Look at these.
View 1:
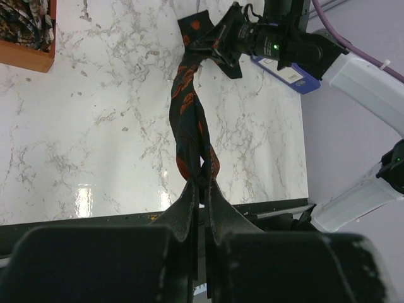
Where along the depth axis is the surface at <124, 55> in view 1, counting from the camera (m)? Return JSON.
{"value_m": 0.429}
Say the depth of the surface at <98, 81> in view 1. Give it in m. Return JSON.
{"value_m": 0.392}
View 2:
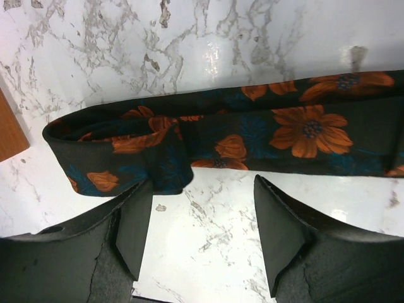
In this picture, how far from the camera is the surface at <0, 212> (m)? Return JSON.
{"value_m": 0.293}
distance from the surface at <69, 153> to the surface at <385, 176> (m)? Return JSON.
{"value_m": 0.188}
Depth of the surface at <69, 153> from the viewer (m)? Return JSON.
{"value_m": 0.149}
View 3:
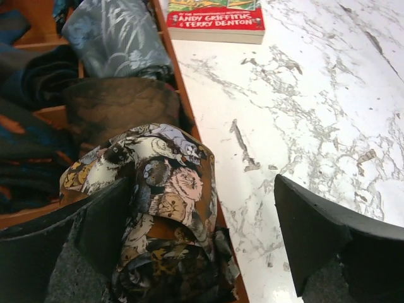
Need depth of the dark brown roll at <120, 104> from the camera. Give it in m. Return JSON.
{"value_m": 0.151}
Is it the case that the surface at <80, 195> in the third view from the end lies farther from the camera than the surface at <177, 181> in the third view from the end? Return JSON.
{"value": false}
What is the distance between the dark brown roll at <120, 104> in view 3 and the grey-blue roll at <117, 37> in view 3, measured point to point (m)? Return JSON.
{"value_m": 0.062}
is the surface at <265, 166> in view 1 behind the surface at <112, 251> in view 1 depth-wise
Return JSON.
{"value": true}
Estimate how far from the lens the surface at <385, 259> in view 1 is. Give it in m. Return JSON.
{"value_m": 0.736}
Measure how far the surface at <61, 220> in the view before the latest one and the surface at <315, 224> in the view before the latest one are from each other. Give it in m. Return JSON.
{"value_m": 0.274}
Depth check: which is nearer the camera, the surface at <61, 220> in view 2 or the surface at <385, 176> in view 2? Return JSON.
{"value": "surface at <385, 176> in view 2"}
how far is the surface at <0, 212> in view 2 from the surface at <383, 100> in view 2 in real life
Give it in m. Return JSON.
{"value_m": 0.388}
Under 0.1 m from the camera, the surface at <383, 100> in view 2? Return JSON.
{"value": false}
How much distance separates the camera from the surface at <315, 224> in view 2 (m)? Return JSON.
{"value_m": 0.078}
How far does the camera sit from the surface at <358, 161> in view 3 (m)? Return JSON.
{"value_m": 0.254}
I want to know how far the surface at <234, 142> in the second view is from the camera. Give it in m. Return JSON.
{"value_m": 0.156}
